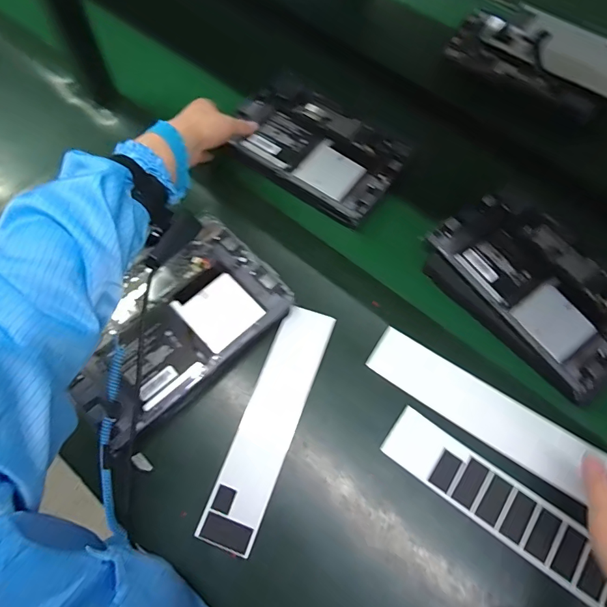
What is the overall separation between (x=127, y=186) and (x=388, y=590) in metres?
0.460

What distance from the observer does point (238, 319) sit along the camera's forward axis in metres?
0.495

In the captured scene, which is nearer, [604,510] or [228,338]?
[604,510]

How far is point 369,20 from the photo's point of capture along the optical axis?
121.4 centimetres

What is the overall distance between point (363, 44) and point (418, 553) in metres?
1.317

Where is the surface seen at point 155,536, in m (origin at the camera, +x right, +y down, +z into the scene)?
(-0.146, 0.232, 0.422)

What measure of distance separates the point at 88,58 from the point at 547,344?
696mm

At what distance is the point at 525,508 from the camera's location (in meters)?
0.438

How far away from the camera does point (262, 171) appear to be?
22.90 inches

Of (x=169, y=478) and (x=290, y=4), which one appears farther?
(x=290, y=4)

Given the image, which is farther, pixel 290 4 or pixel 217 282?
pixel 290 4

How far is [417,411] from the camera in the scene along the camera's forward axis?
473mm

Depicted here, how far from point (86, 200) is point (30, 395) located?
0.160 metres

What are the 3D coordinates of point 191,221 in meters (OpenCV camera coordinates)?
(-0.124, -0.091, 0.469)

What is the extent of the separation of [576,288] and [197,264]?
1.533ft

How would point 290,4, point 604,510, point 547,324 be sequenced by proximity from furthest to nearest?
point 290,4
point 547,324
point 604,510

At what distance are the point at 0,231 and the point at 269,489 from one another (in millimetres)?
342

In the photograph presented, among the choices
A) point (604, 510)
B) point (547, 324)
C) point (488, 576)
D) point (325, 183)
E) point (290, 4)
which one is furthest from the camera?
point (290, 4)

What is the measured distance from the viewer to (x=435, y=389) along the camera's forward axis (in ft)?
1.611

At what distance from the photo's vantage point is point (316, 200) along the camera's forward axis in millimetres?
575

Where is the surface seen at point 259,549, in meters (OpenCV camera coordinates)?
(-0.044, 0.244, 0.421)

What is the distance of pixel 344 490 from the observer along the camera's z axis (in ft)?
1.454

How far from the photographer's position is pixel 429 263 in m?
0.538
